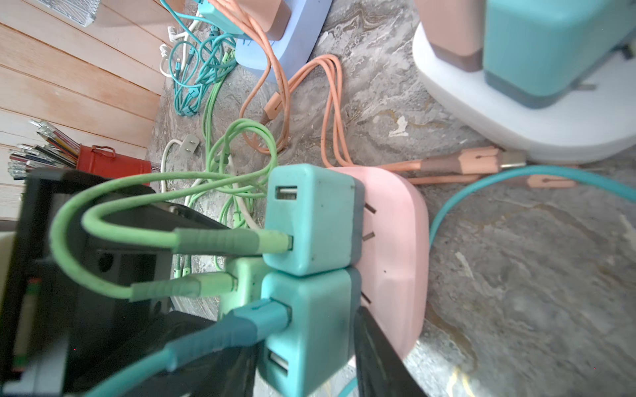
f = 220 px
[request] Between the teal plug seen at (310, 326) and the pink power strip seen at (396, 241), which is at greater depth? Reply in plain English.
[reply] The pink power strip, by depth.
[request] Which one is closer up, the spot at (304, 151) or the spot at (345, 347)? Reply in plain English.
[reply] The spot at (345, 347) is closer.
[request] How far is the spot at (282, 216) from me, looking through this camera? Reply in plain English.
[reply] It's 9.3 cm away.
[request] Which is at a greater distance from the camera, the mint green plug seen at (246, 275) or the spot at (255, 341)? Reply in plain English.
[reply] The mint green plug seen at (246, 275) is deeper.
